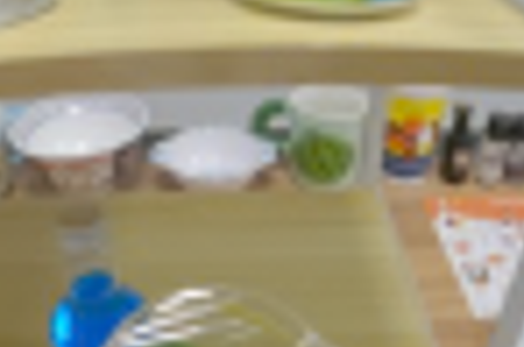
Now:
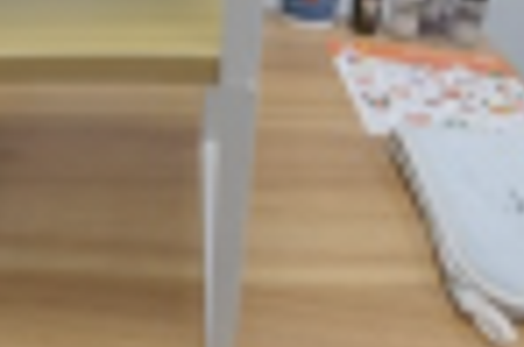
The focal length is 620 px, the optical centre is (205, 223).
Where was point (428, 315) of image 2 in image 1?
out of view
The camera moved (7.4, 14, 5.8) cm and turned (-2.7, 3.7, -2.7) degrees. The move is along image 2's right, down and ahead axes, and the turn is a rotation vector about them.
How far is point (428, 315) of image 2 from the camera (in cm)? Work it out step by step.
In image 1: out of view, so can't triangulate
Depth by eye ≈ 32.1 cm
